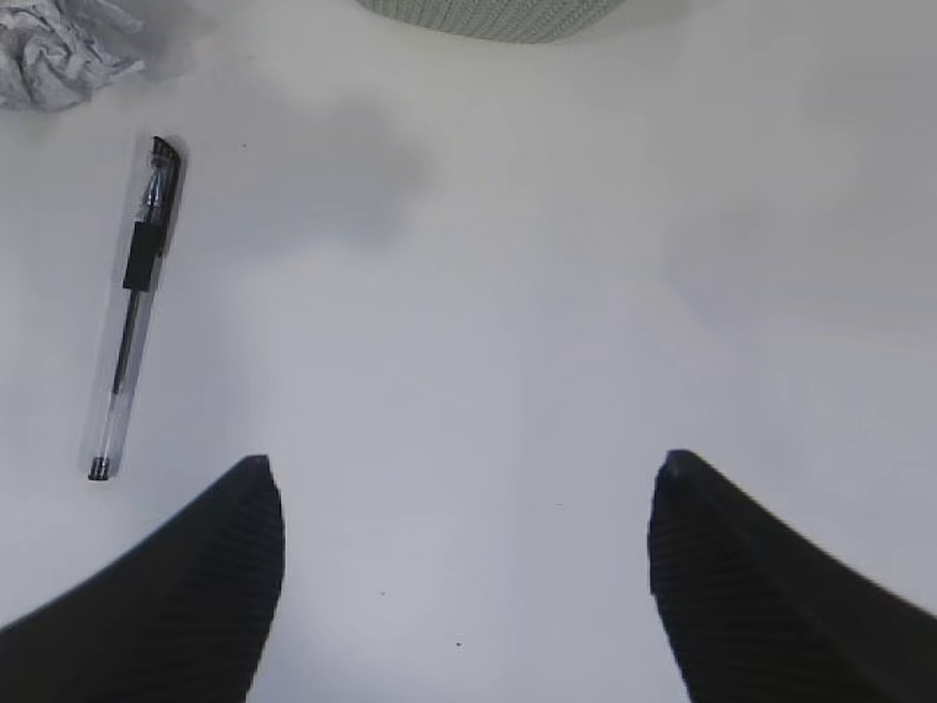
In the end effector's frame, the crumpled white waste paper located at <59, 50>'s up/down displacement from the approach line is 2.1 inches up.
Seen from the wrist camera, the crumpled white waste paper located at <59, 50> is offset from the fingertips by 6.1 inches left.
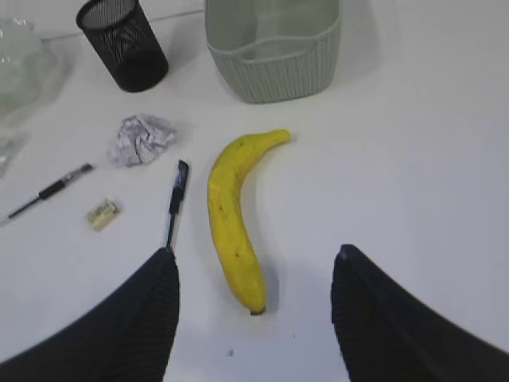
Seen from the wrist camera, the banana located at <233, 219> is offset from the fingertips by 0.6 inches left.
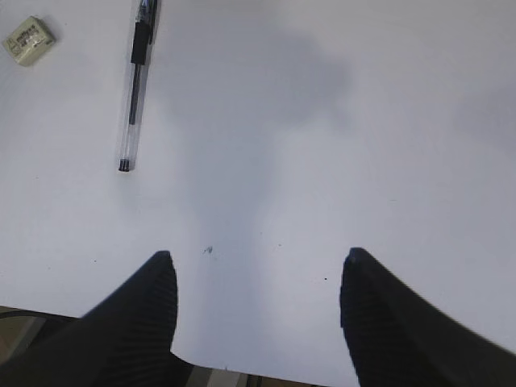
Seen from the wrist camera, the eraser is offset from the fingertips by 6.5 inches left.
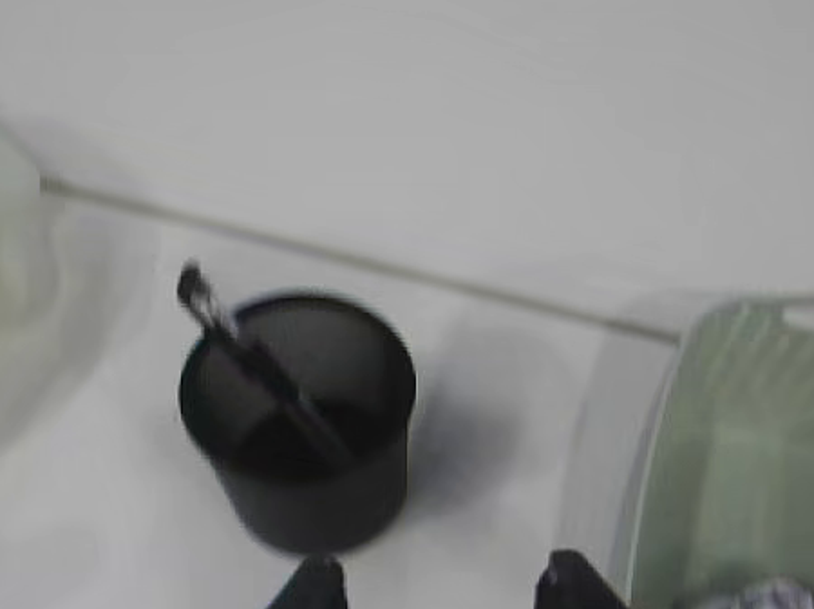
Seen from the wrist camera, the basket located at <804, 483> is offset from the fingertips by 6.8 inches right.
